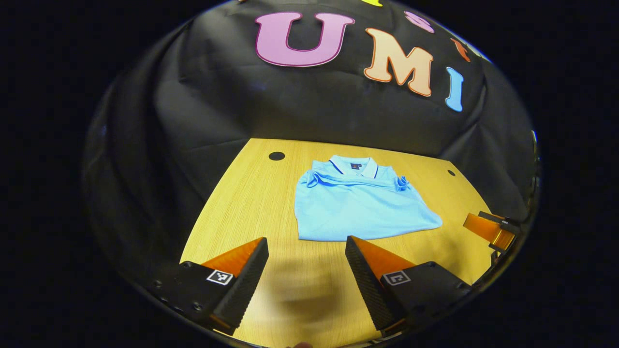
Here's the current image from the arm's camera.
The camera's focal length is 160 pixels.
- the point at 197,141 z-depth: 0.49 m.
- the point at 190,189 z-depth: 0.59 m.
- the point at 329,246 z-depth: 0.26 m.
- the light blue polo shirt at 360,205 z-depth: 0.34 m.
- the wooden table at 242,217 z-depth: 0.28 m.
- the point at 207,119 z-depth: 0.45 m.
